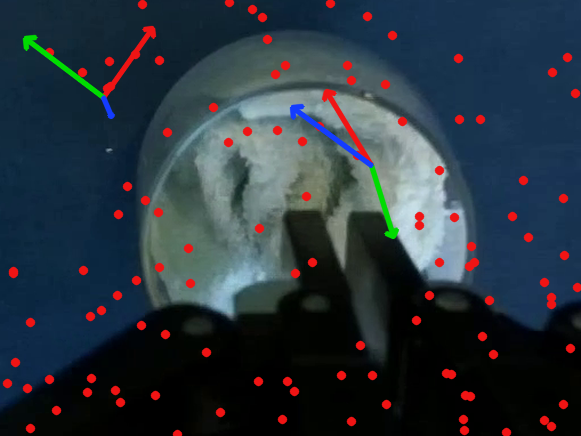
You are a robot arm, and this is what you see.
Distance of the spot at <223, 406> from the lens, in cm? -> 12.3 centimetres
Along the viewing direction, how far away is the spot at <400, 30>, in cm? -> 27.4 centimetres
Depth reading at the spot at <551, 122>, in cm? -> 28.6 centimetres
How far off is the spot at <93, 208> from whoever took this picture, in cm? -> 28.8 centimetres
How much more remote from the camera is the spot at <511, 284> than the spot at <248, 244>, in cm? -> 10.8 centimetres
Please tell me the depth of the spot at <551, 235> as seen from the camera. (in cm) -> 29.9 centimetres
